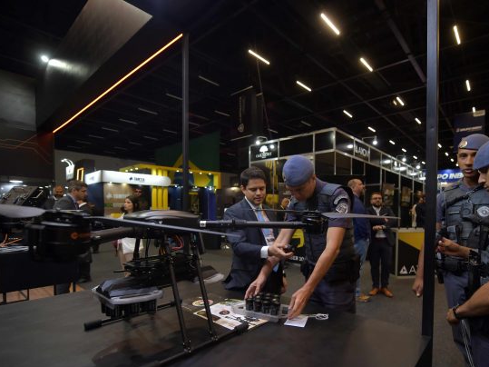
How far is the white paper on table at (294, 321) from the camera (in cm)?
119.2
